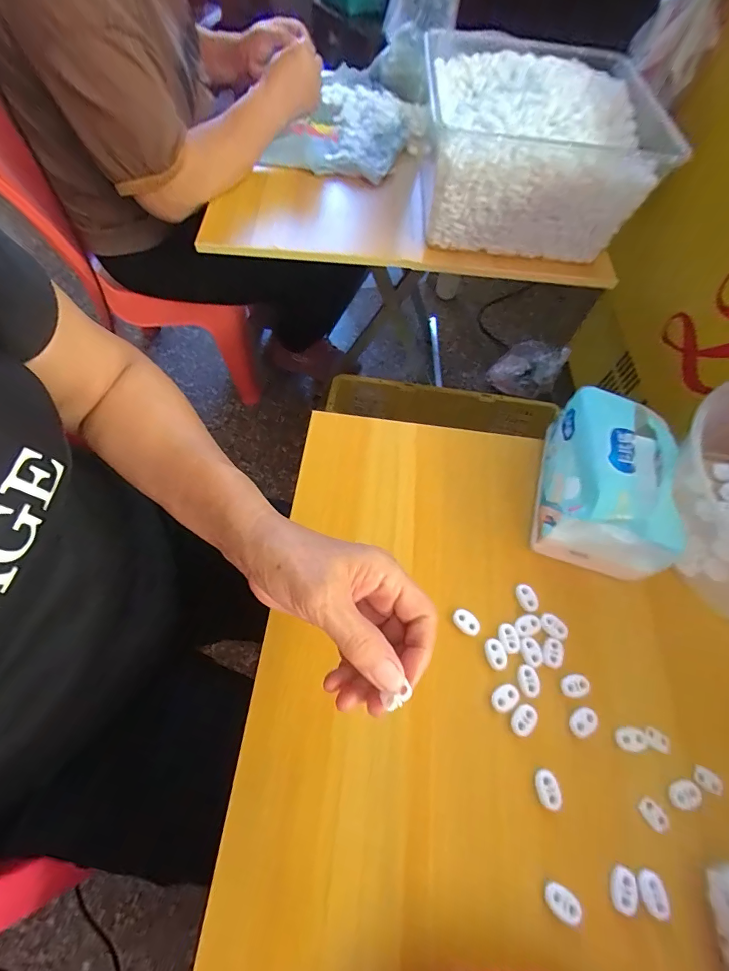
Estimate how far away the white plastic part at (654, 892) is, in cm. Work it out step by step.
Edge pixels: (644, 868), (663, 922)
Actual size: about 3.6 cm
Size in the image = sqrt((663 - 644)^2 + (922 - 868)^2) = 57 px
Focal length: about 390 px
Distance = focal length * actual size / size in the image = 390 * 3.6 / 57 = 24.6 cm
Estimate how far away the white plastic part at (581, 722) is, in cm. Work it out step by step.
Edge pixels: (583, 706), (583, 739)
Actual size: about 2.4 cm
Size in the image = 739 - 706 = 33 px
Distance = focal length * actual size / size in the image = 390 * 2.4 / 33 = 28.4 cm
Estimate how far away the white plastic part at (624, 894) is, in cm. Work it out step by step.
Edge pixels: (621, 865), (627, 917)
Actual size: about 3.3 cm
Size in the image = sqrt((627 - 621)^2 + (917 - 865)^2) = 52 px
Distance = focal length * actual size / size in the image = 390 * 3.3 / 52 = 24.8 cm
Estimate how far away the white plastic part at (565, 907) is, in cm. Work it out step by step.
Edge pixels: (544, 887), (582, 921)
Actual size: about 3.2 cm
Size in the image = sqrt((582 - 544)^2 + (921 - 887)^2) = 51 px
Distance = focal length * actual size / size in the image = 390 * 3.2 / 51 = 24.5 cm
